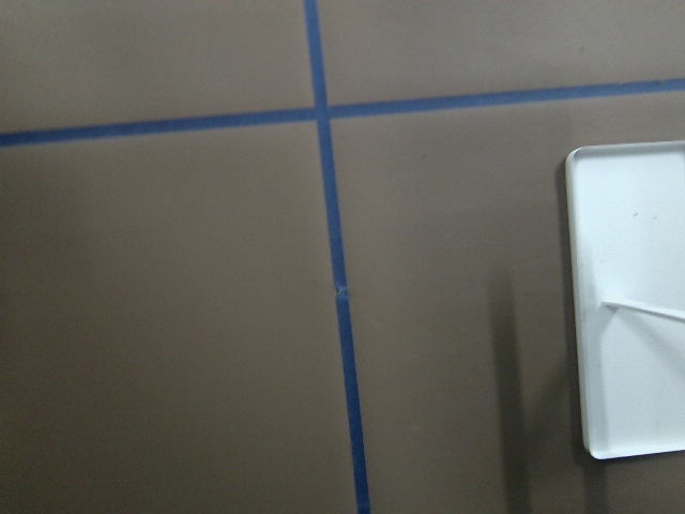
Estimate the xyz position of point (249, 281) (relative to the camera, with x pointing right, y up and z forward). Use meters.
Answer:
(-0.070, -0.016, 0.374)

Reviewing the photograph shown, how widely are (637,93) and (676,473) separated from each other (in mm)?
305

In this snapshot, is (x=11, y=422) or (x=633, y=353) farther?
(x=633, y=353)

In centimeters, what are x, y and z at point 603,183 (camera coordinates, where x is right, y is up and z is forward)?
(20.2, 5.9, 38.7)

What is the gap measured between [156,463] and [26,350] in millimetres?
127

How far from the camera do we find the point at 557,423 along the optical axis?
0.391 m

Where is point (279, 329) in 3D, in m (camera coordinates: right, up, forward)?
(-0.048, -0.052, 0.376)

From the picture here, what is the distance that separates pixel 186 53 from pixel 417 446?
1.128 feet

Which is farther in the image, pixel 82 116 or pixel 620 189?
pixel 620 189

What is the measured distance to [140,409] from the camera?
372 millimetres

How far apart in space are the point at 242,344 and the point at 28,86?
245 millimetres

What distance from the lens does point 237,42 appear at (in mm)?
369

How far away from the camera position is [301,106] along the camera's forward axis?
14.69 inches

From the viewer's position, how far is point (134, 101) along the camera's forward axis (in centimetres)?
36.6

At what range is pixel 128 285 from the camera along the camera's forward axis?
36.9cm

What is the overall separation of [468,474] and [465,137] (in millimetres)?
261

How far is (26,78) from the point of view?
0.361 metres

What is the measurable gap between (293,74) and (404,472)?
0.315 metres

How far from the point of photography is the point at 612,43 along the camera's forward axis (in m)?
0.386

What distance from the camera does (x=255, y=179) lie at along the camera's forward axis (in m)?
0.372
